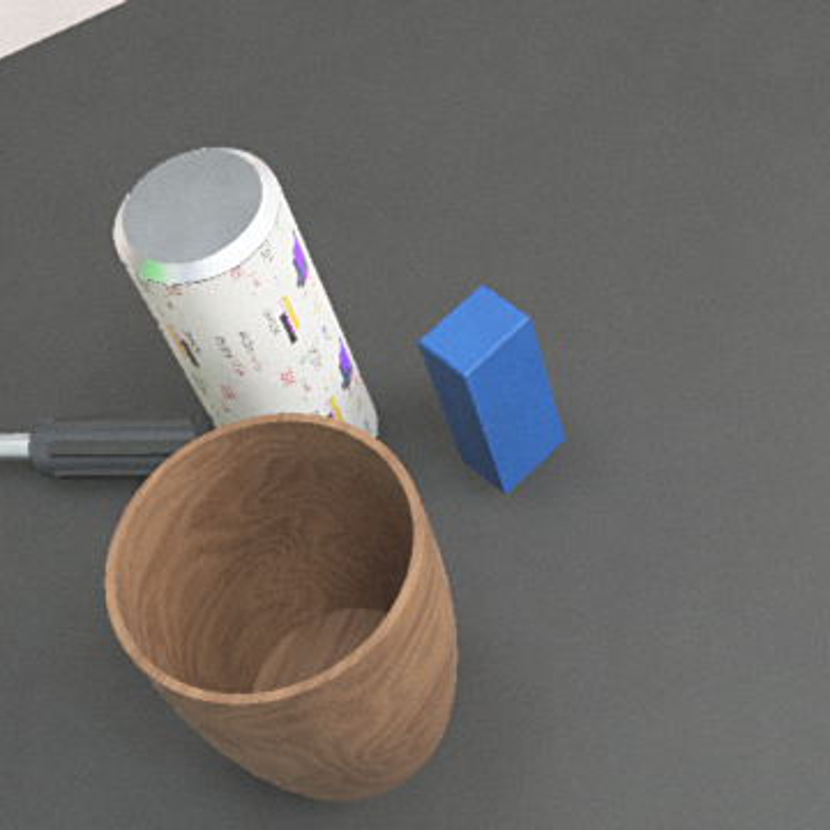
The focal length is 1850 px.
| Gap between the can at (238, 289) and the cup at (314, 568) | 0.032 metres |
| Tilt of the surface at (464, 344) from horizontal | 0° |
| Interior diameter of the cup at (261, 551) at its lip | 0.088 metres |
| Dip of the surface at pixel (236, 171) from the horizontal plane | 1° |
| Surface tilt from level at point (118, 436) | 9° |
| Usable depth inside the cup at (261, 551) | 0.097 metres |
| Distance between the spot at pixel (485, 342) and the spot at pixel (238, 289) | 0.082 metres |
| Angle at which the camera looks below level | 54° |
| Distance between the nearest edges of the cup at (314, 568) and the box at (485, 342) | 0.044 metres |
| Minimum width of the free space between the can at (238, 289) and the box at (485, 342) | 0.032 metres |
